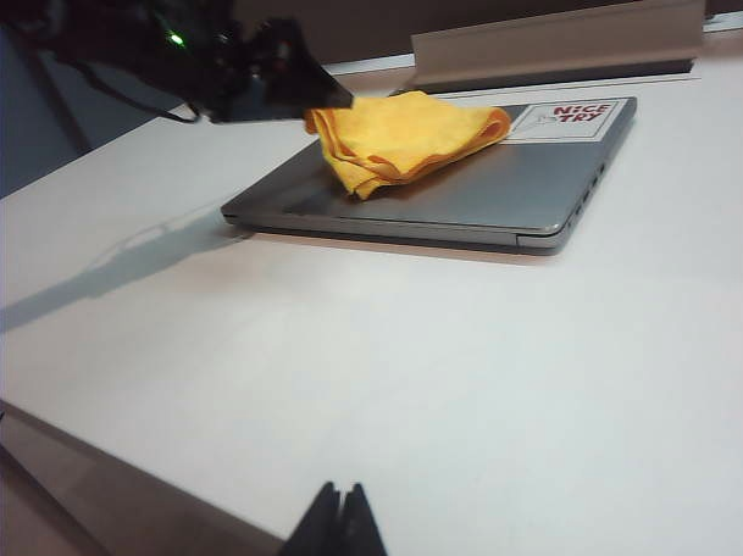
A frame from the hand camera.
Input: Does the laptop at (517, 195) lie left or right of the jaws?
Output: Right
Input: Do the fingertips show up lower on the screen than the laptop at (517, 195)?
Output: Yes
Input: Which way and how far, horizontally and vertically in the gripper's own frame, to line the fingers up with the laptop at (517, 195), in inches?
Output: 3.5 in to the right, then 2.6 in down
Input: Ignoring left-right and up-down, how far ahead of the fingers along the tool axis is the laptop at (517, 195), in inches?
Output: Around 12.3 in
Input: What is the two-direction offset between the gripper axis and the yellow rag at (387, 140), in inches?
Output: 0.3 in to the left, then 2.2 in down
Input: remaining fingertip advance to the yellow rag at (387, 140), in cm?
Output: Around 41.0 cm
